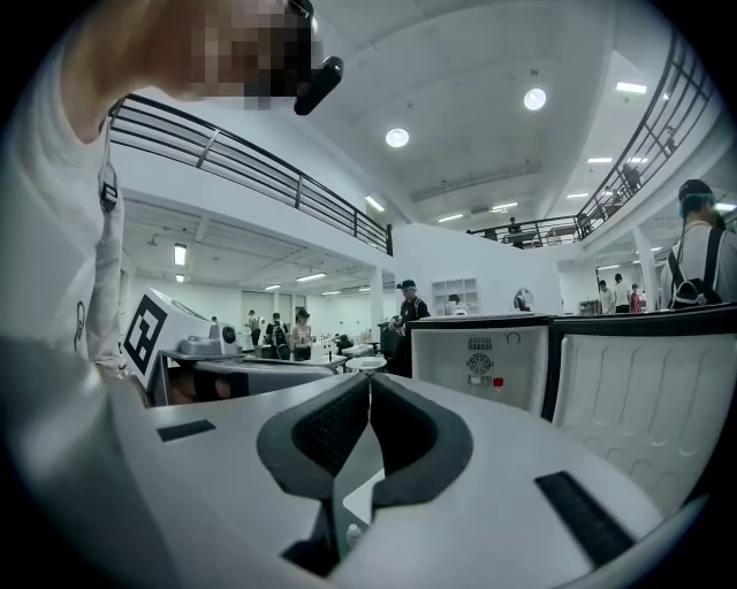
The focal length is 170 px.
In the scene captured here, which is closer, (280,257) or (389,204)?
(280,257)

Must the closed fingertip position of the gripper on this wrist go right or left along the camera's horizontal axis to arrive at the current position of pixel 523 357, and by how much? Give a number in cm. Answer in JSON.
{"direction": "right", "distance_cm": 53.8}

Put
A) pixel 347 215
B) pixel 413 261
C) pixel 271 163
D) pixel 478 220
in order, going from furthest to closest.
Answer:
pixel 478 220 → pixel 413 261 → pixel 347 215 → pixel 271 163

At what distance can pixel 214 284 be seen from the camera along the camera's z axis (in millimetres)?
4793

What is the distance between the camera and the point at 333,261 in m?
4.396

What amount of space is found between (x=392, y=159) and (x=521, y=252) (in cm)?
424.9

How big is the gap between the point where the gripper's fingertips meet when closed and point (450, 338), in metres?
0.643

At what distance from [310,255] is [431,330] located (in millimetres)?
3314

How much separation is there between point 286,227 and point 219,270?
142.45 inches

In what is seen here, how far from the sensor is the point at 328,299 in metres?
7.320

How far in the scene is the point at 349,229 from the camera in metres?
3.688

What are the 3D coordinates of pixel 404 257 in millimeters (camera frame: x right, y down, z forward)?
(941, -877, 4574)

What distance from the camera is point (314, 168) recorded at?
3.062 m

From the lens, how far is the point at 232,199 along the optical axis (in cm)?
156.3

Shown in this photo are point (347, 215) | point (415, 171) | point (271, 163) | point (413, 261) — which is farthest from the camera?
point (415, 171)

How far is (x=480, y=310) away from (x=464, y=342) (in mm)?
3456

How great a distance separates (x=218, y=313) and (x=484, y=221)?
1108.5 centimetres

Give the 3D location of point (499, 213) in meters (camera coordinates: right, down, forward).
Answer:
(5.638, -3.330, 6.212)

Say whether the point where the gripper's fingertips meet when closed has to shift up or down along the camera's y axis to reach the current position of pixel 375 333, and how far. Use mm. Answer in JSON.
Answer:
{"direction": "down", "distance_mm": 941}

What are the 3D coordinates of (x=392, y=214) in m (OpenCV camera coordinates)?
(0.835, -2.809, 6.168)

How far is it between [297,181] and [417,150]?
3.665 m

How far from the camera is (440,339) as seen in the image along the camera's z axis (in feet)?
2.176

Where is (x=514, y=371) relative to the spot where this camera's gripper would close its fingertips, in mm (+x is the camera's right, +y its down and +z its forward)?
(516, 235, 371)

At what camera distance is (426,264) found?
4197mm

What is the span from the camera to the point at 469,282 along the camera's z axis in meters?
3.594

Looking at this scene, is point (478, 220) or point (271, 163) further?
point (478, 220)

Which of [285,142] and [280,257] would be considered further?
[280,257]
